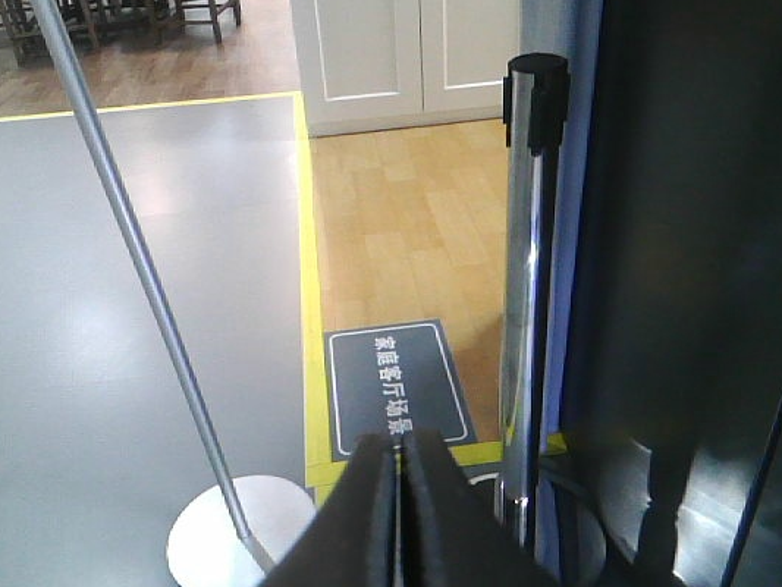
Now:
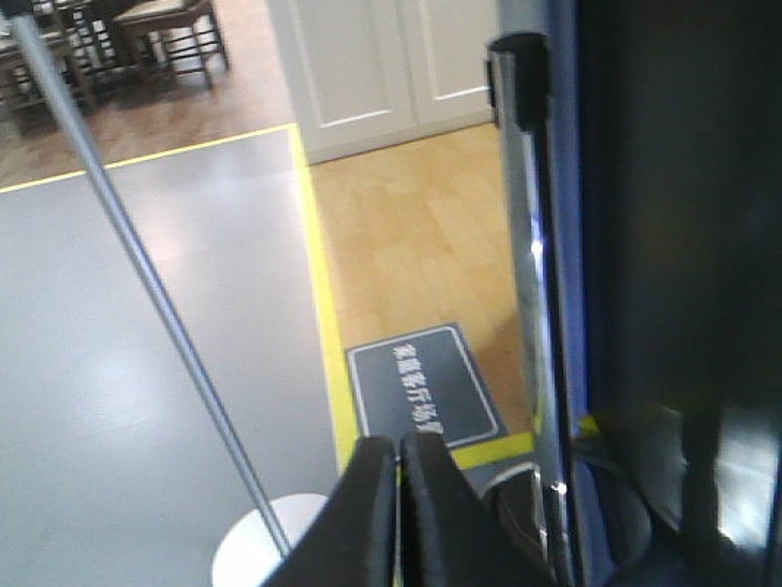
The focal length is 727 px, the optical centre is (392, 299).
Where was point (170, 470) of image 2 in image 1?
[134, 434]
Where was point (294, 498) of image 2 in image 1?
[256, 478]
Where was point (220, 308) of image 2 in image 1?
[203, 274]
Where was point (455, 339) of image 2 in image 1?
[436, 337]
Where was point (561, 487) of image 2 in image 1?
[523, 502]
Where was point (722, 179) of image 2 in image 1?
[728, 233]
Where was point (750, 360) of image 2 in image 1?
[729, 415]
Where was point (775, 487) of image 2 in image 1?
[736, 543]
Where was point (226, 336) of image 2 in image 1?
[206, 304]
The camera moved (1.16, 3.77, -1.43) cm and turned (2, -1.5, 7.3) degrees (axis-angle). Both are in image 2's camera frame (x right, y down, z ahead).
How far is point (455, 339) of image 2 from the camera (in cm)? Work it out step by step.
In image 1: (436, 337)
Lens distortion: small
Corrected for the turn = (436, 337) rotated by (-2, 1.5, -7.3) degrees = (461, 355)
Shift in y = 355 − 339 = 16 px
Pixels from centre = 355 − 299 = 56 px
Depth = (focal length × move down − pixels from centre × move ahead) / shift = (727 × 3.77 − 56 × (-1.43)) / 16 = (2740.79 − (-80.08)) / 16 = 2820.87 / 16 = 176.3 cm
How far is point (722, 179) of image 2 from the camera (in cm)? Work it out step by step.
In image 1: (728, 233)
Lens distortion: small
Corrected for the turn = (728, 233) rotated by (-2, 1.5, -7.3) degrees = (740, 214)
Shift in y = 214 − 179 = 35 px
Pixels from centre = 214 − 299 = -85 px
Depth = (focal length × move down − pixels from centre × move ahead) / shift = (727 × 3.77 − (-85) × (-1.43)) / 35 = (2740.79 − 121.55) / 35 = 2619.24 / 35 = 74.8 cm
